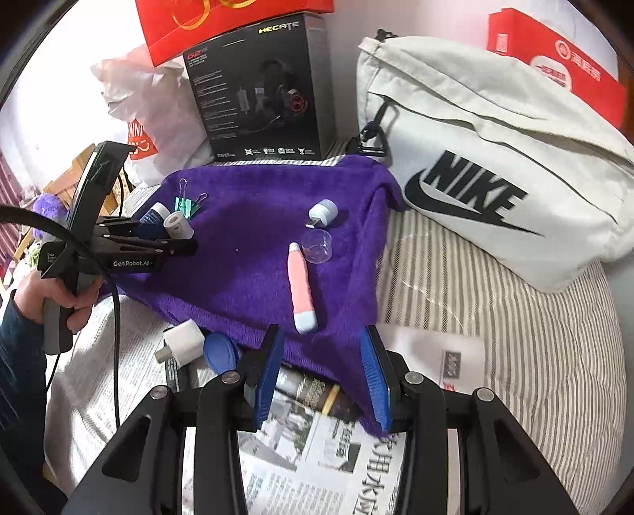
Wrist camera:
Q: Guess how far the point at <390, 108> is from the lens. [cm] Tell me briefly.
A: 19.3 centimeters, roughly.
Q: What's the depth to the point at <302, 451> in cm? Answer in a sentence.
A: I'd say 13.0 centimeters.
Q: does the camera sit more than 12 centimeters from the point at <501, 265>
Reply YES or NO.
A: YES
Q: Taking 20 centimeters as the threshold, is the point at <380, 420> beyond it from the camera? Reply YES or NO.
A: NO
